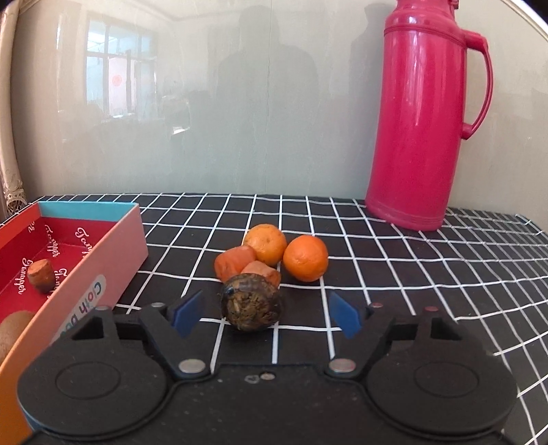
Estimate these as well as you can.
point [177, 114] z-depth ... 37.0 centimeters
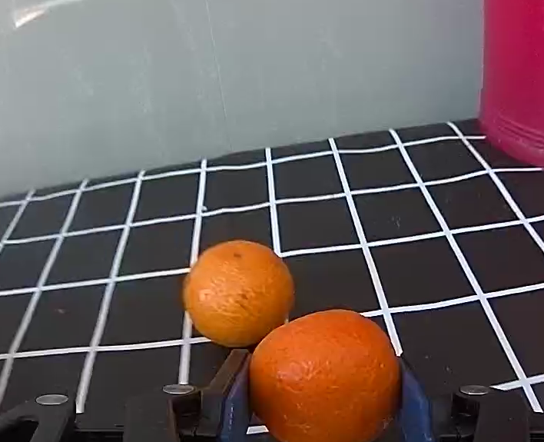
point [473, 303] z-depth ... 21.0 centimeters
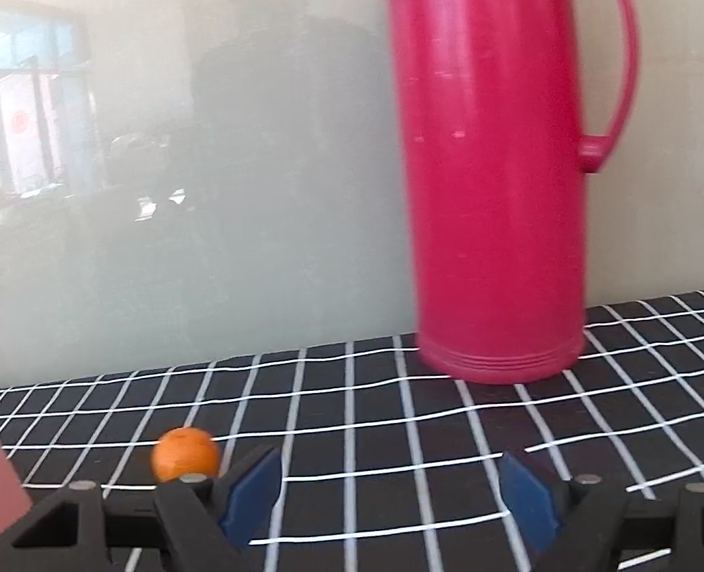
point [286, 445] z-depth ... 30.0 centimeters
